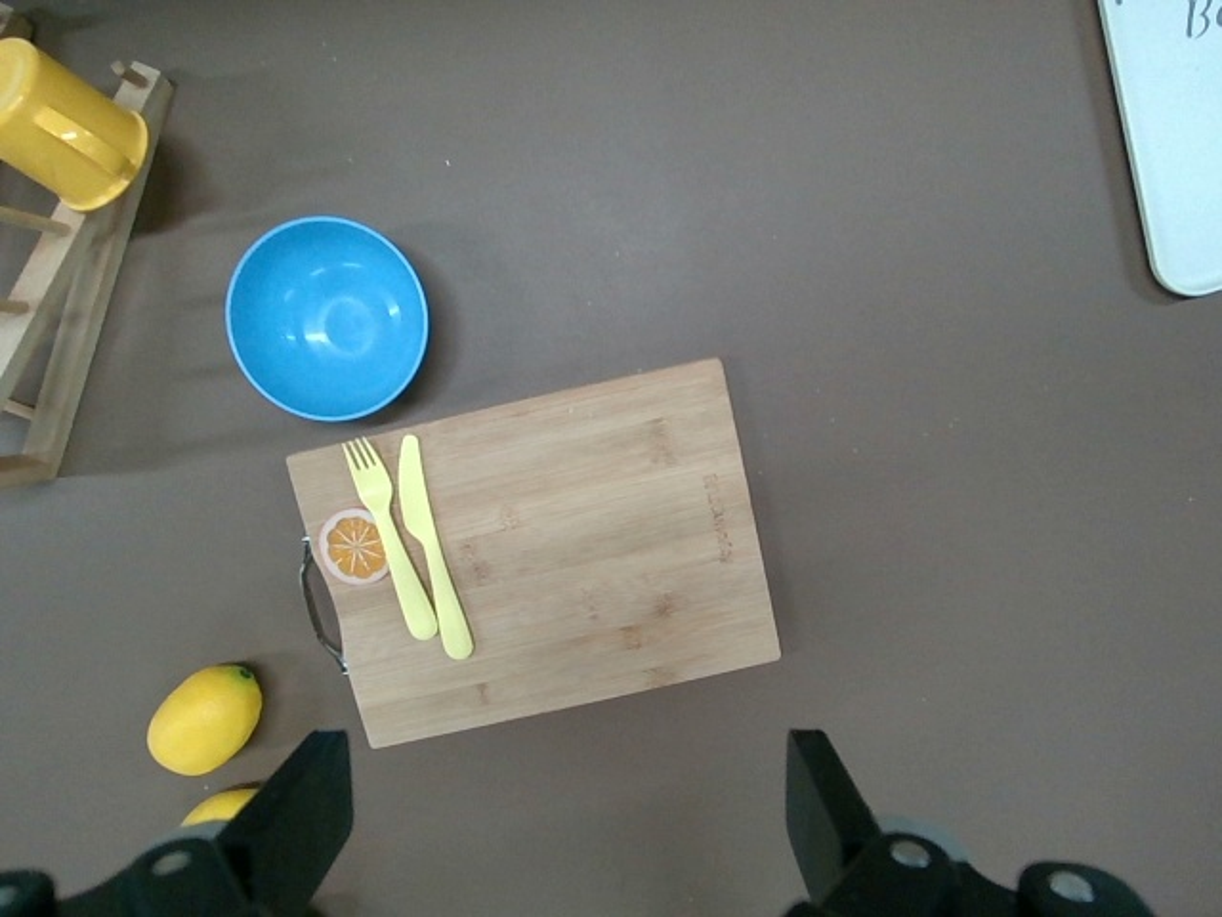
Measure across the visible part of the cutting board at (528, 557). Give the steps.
True size ≈ 32.4 cm
Opposite edges: (332, 601), (751, 508)
Apparent size = √((751 − 332)² + (601 − 508)²) = 429 px
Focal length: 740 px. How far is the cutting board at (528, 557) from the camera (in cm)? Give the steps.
Depth = focal length × true size ÷ apparent size = 740 × 32.4 ÷ 429 = 55.9 cm
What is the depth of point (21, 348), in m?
0.473
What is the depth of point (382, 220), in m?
0.535
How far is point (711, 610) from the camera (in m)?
0.566
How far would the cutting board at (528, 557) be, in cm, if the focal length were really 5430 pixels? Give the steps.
Depth = focal length × true size ÷ apparent size = 5430 × 32.4 ÷ 429 = 410.1 cm
